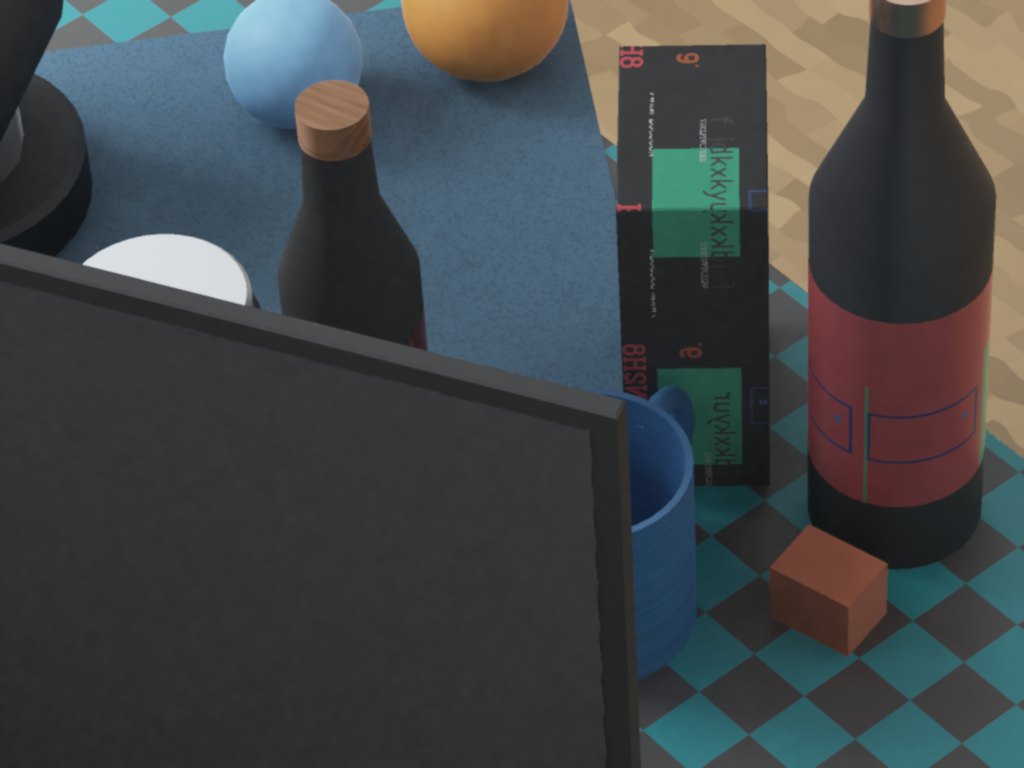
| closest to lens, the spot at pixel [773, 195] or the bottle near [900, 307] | The bottle near [900, 307] |
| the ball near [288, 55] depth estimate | 2.02 metres |
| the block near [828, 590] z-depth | 1.81 metres |
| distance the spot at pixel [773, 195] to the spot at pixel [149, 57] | 0.87 metres |
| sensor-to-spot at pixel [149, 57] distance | 2.11 metres |
